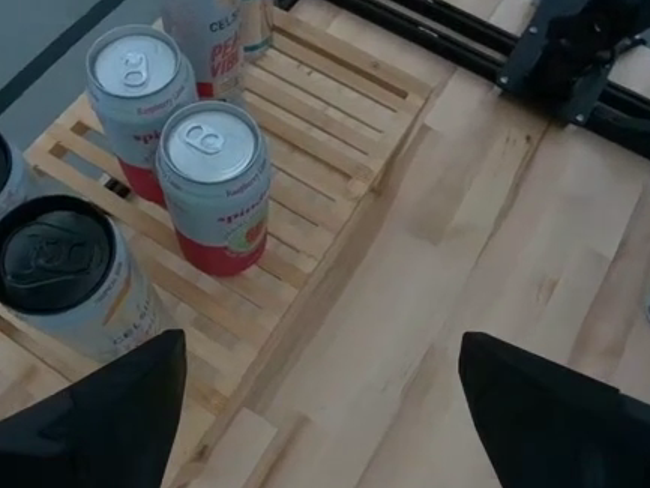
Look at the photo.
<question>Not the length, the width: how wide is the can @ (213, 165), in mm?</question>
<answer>In reality, the can @ (213, 165) is 59 millimeters wide.</answer>
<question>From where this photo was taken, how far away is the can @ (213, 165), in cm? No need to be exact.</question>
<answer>The can @ (213, 165) has a depth from the camera of 26 centimeters.</answer>
